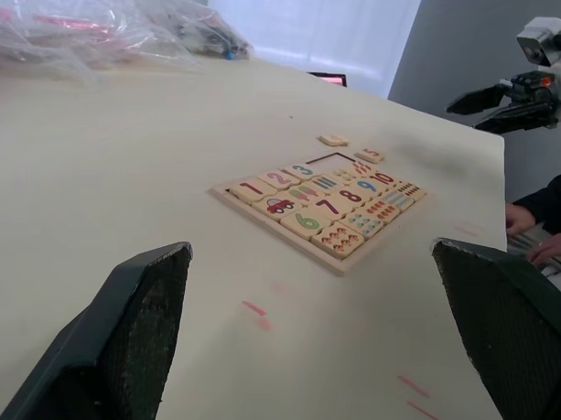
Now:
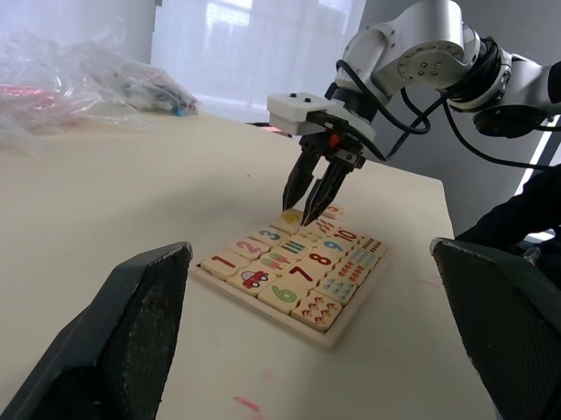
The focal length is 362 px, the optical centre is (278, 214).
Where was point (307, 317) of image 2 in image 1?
[325, 244]
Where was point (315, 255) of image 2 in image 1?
[345, 192]
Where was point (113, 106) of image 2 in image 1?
[165, 44]
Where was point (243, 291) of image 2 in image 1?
[267, 215]
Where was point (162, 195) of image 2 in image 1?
[202, 127]
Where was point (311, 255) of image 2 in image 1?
[342, 192]
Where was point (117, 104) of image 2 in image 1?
[168, 43]
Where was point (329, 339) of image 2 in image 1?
[345, 266]
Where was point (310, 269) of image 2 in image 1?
[338, 203]
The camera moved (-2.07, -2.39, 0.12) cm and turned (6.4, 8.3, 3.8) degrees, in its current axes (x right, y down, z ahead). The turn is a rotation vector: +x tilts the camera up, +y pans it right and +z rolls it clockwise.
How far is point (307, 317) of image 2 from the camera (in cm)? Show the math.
In image 1: (325, 244)
Lens distortion: small
With the camera's turn undone = (325, 244) rotated by (-6.4, -8.3, -3.8) degrees = (276, 283)
Shift in y = 283 − 317 = -34 px
Pixels from centre = 283 − 214 = 69 px
Depth = (focal length × move down − pixels from centre × move ahead) ÷ shift = (362 × (-2.39) − 69 × 0.12) ÷ (-34) = (-865.18 − 8.28) ÷ (-34) = -873.46 ÷ (-34) = 25.7 cm
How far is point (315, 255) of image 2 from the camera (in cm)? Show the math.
In image 1: (345, 192)
Lens distortion: small
With the camera's turn undone = (345, 192) rotated by (-6.4, -8.3, -3.8) degrees = (292, 230)
Shift in y = 230 − 255 = -25 px
Pixels from centre = 230 − 214 = 16 px
Depth = (focal length × move down − pixels from centre × move ahead) ÷ shift = (362 × (-2.39) − 16 × 0.12) ÷ (-25) = (-865.18 − 1.92) ÷ (-25) = -867.1 ÷ (-25) = 34.7 cm
